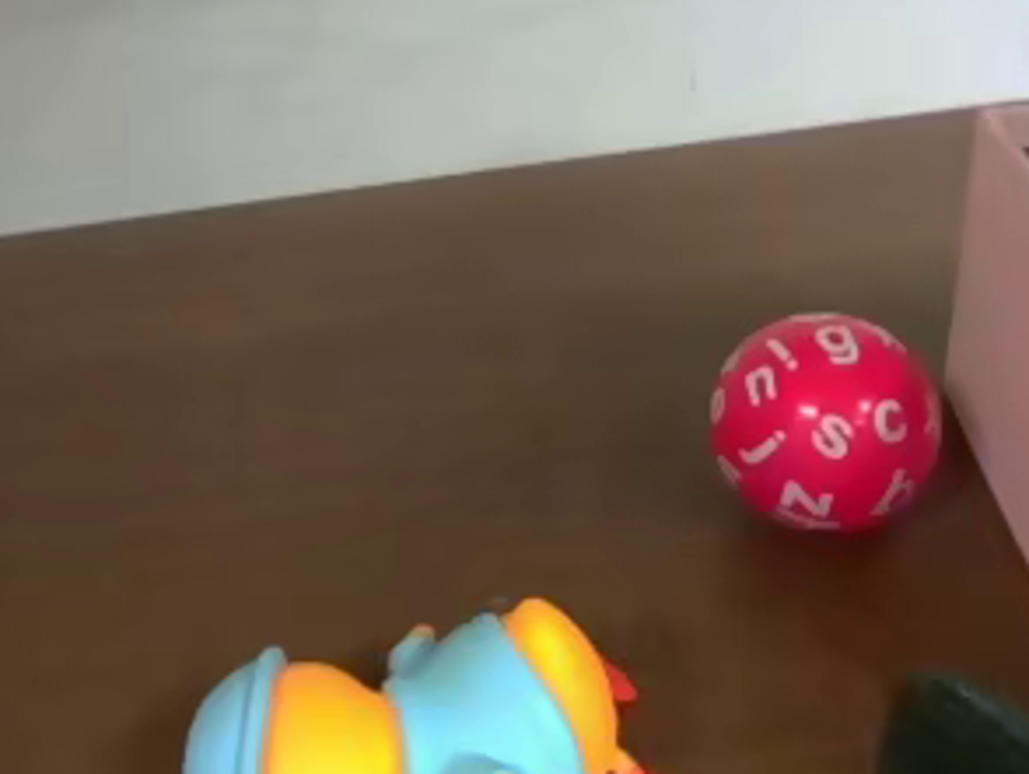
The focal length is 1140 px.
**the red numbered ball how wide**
62 millimetres

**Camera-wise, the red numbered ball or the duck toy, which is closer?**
The duck toy

